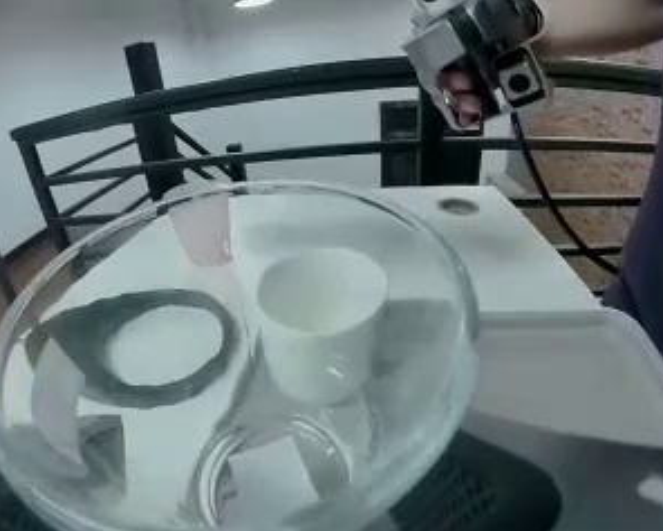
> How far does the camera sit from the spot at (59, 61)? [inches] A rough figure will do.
around 74in
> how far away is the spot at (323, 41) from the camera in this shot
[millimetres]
around 4139mm
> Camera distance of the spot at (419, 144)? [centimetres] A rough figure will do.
around 93cm
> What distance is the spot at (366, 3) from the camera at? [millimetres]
around 3900mm
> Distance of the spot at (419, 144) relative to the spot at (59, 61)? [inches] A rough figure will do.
around 114in
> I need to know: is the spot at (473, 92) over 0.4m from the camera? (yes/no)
no
